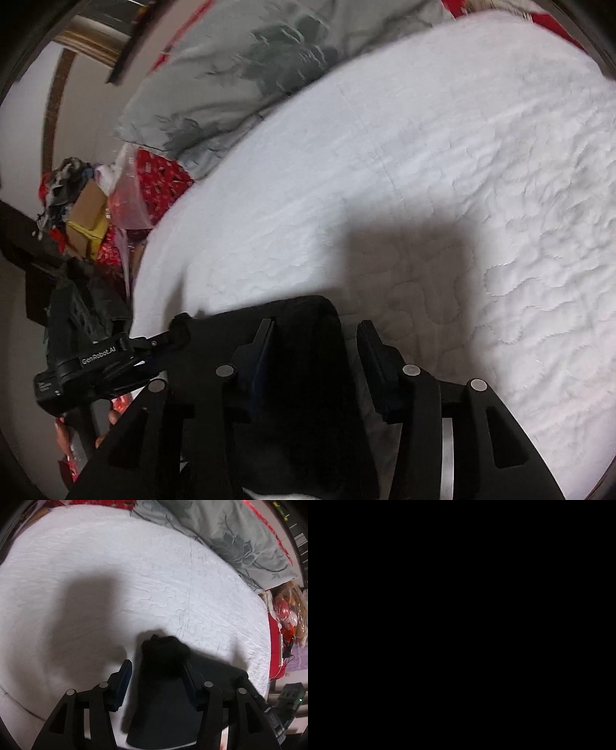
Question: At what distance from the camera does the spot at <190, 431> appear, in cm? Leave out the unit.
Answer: 4.6

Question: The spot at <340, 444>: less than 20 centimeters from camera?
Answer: Yes.

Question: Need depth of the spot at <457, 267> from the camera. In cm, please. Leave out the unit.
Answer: 10.5

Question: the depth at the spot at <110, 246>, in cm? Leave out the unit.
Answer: 73.8

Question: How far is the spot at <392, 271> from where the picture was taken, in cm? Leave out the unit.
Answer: 12.9

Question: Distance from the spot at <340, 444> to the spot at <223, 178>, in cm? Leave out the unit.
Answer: 38.2

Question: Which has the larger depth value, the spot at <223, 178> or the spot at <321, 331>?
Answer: spot at <223, 178>

